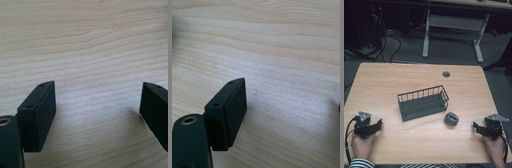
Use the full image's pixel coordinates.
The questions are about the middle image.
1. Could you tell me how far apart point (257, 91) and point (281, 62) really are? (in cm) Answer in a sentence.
The segment joining point (257, 91) and point (281, 62) has a length of 3.3 centimeters.
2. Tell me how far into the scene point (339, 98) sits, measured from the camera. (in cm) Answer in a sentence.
Point (339, 98) lies at roughly 10.3 centimeters from the camera.
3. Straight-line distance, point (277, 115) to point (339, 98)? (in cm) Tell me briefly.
Straight-line distance, point (277, 115) to point (339, 98): 4.8 centimeters.
